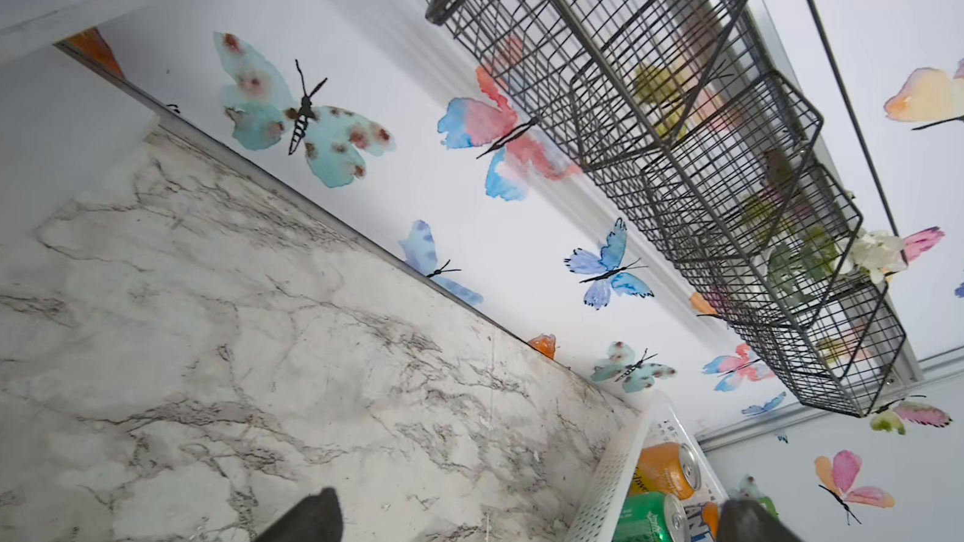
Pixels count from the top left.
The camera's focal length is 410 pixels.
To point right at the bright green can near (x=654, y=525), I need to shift 13 cm right and 31 cm down.
